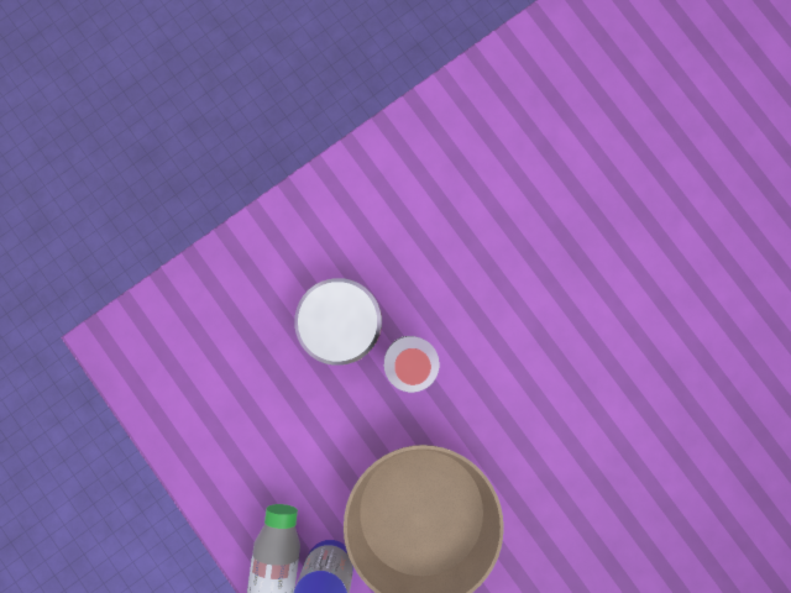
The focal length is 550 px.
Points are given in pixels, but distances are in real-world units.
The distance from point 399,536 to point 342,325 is 21.9 cm.
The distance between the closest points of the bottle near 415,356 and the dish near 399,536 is 5.4 cm.
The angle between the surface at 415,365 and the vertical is 90°.
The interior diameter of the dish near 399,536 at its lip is 14.3 cm.
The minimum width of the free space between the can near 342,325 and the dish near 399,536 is 9.2 cm.
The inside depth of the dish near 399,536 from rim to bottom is 4.0 cm.
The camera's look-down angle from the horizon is 86°.
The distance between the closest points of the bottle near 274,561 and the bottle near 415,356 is 15.8 cm.
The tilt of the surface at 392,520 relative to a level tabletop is 0°.
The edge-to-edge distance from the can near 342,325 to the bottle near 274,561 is 14.6 cm.
